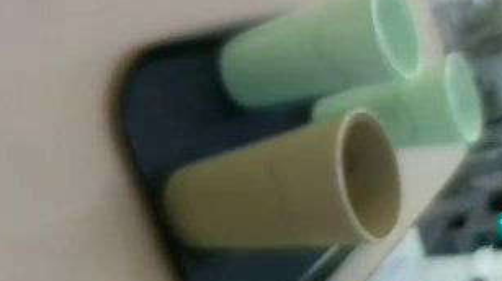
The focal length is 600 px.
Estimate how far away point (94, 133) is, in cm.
39.9
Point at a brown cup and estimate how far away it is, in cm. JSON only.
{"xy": [319, 185], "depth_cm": 34.6}
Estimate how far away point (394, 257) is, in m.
1.010
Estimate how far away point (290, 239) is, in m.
0.379
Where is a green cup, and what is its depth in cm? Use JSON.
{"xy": [349, 41], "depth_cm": 43.2}
